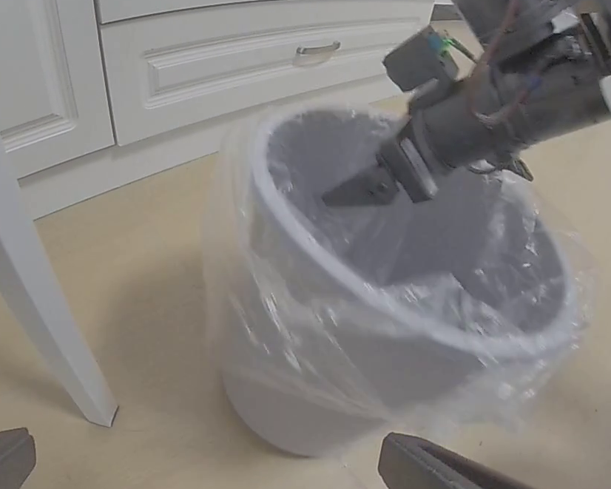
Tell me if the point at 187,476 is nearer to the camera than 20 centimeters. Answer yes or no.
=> no
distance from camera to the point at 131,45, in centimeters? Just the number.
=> 43
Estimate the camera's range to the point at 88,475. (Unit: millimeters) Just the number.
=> 280
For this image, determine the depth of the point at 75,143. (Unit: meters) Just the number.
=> 0.45
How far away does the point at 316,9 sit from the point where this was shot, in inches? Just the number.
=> 24
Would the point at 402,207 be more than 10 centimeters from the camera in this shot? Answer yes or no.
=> yes
